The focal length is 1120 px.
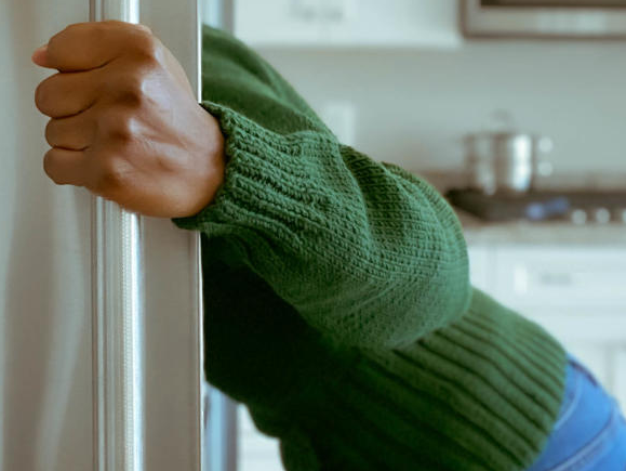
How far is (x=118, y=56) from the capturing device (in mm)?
439

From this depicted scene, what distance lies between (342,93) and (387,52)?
161mm

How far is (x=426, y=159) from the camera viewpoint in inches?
117

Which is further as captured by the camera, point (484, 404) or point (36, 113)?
point (484, 404)

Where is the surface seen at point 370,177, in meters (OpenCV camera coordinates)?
(0.03, -0.03, 0.62)

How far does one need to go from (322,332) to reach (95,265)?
0.34 meters

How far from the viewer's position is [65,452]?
49cm

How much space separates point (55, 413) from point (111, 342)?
0.19 ft

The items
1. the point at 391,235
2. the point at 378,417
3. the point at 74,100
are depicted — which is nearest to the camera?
the point at 74,100

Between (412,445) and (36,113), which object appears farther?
(412,445)

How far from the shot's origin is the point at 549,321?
2430mm

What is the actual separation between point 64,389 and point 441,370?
46cm

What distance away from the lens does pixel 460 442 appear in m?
0.90

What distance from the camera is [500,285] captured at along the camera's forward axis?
2.41 metres

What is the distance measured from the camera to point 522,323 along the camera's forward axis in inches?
39.9

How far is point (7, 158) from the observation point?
476 mm

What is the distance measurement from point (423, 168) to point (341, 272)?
2416 mm

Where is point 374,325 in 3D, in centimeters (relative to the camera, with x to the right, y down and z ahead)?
(4, 5, 68)

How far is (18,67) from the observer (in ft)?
1.55

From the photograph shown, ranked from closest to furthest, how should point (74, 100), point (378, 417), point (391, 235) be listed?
point (74, 100) → point (391, 235) → point (378, 417)

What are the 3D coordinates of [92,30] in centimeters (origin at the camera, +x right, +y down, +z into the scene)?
(-9, -8, 44)

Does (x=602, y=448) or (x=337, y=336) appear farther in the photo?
(x=602, y=448)

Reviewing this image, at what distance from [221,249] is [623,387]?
1916mm
